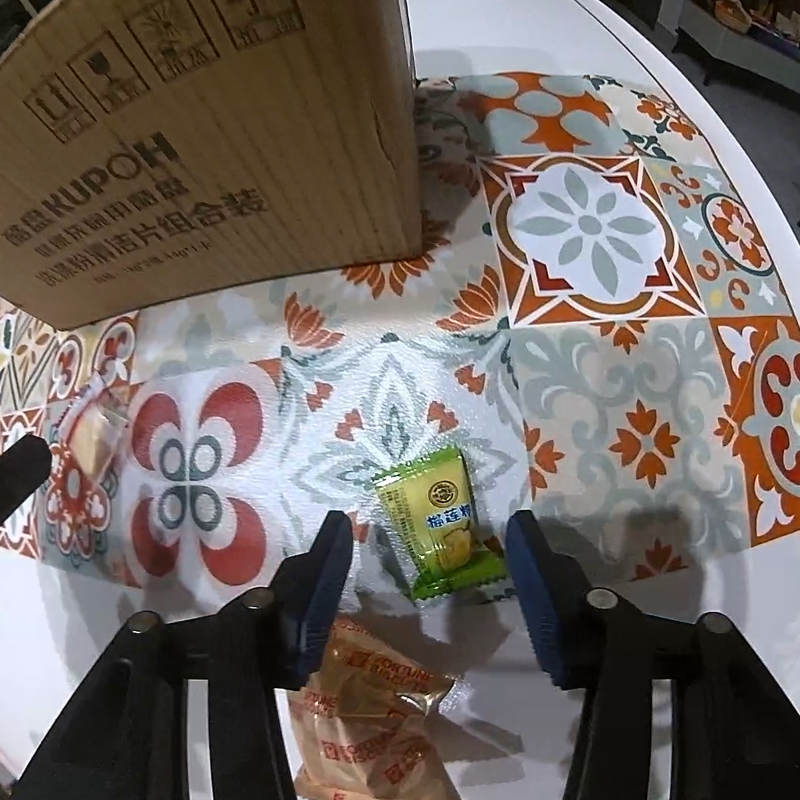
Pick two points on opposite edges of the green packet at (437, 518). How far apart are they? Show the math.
Real size ≈ 4.5 cm
Edge pixels: (417, 459), (461, 589)
Size in pixels = sqrt((461 - 417)^2 + (589 - 459)^2) = 137 px
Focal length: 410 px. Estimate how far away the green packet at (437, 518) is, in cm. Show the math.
Distance = focal length * real size / size in pixels = 410 * 4.5 / 137 = 13.5 cm
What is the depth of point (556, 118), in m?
0.178
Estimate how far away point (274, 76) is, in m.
0.067
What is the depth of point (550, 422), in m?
0.141
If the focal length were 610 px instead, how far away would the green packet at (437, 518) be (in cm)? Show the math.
Distance = focal length * real size / size in pixels = 610 * 4.5 / 137 = 20.0 cm
